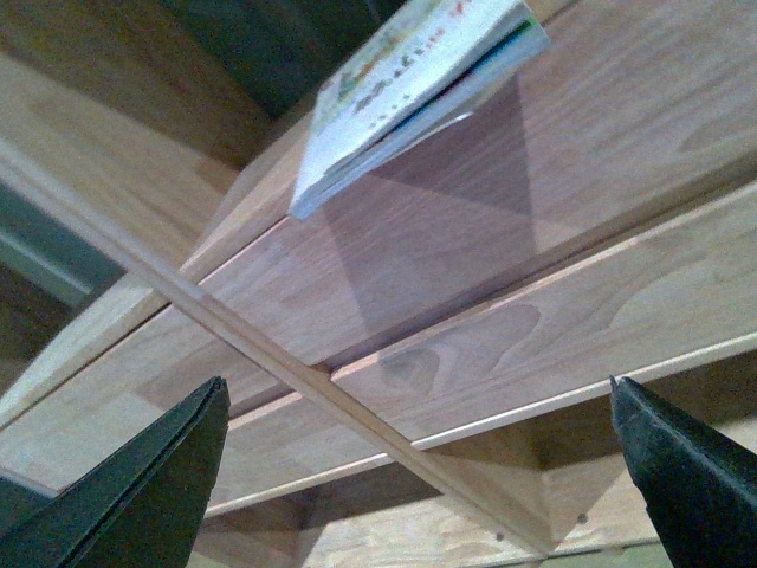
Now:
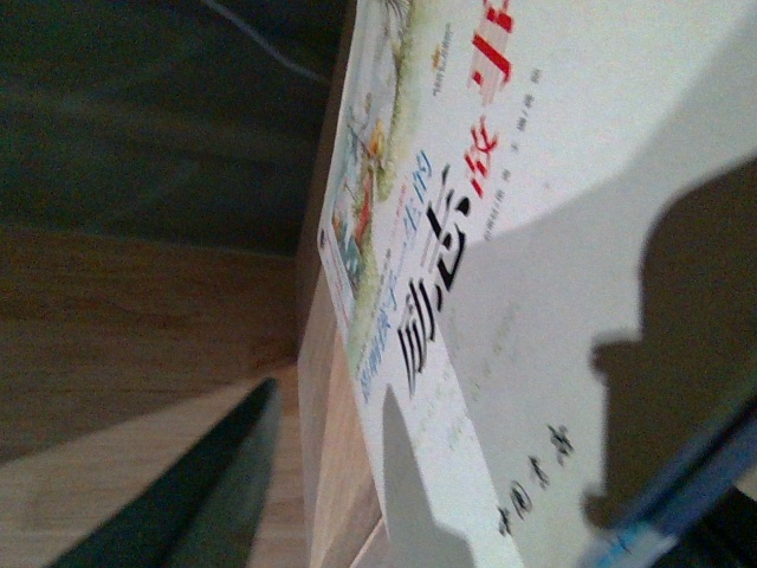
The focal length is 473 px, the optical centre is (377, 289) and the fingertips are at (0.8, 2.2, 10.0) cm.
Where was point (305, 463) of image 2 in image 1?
[217, 215]
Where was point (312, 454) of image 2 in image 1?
[228, 208]
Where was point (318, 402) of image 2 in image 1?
[251, 183]
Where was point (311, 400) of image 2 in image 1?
[243, 185]
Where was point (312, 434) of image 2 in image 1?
[233, 200]
